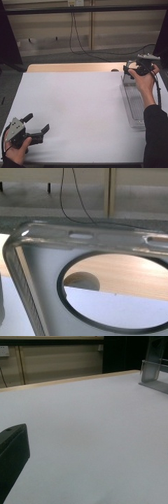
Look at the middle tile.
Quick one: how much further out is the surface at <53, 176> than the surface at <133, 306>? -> 1133 millimetres behind.
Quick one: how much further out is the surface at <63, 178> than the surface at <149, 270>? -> 1070 millimetres behind.
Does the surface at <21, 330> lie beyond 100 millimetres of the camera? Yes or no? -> yes
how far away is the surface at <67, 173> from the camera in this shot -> Its depth is about 1351 millimetres.
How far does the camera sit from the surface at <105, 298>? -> Approximately 248 millimetres.
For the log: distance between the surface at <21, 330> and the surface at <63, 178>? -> It's about 1264 millimetres.
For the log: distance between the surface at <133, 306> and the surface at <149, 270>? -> ~82 millimetres
